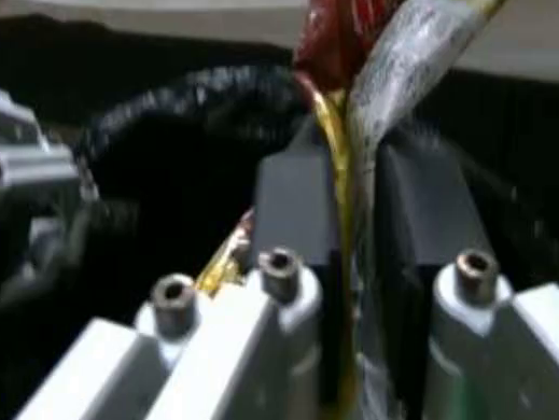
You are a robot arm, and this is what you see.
Query: Now find how far the spot at (x=64, y=30) is from the spot at (x=211, y=57). (in mm)
Result: Around 220 millimetres.
Query: Now find how far the spot at (x=84, y=240) is from the spot at (x=208, y=25). (in mm)
Result: Around 425 millimetres.
Query: Now find how far the spot at (x=422, y=56) is from the spot at (x=15, y=226). (in mm)
Result: Around 151 millimetres.
Query: Could you figure out which of the spot at (x=15, y=226) and the spot at (x=438, y=25) is farther away?
Result: My answer is the spot at (x=15, y=226).
